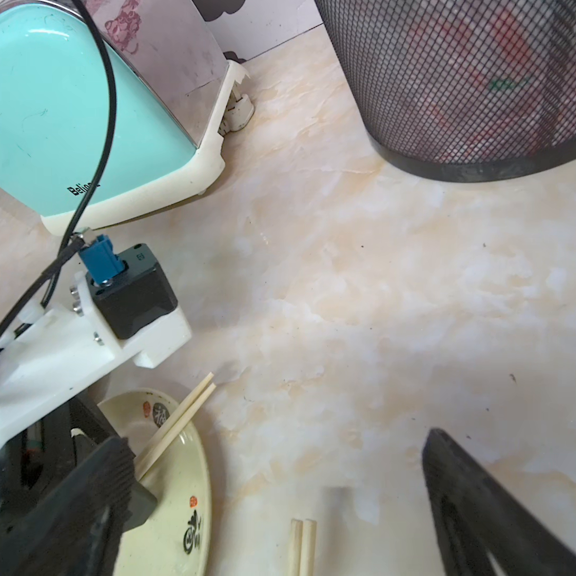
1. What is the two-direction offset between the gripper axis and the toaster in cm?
Left 21.7 centimetres / up 6.3 centimetres
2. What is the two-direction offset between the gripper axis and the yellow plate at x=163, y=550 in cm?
Left 6.3 centimetres / down 13.8 centimetres
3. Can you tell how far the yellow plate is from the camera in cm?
19.7 centimetres
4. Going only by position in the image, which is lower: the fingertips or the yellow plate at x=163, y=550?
The yellow plate at x=163, y=550
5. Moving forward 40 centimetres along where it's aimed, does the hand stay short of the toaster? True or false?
False
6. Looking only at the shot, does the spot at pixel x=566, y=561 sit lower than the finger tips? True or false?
True
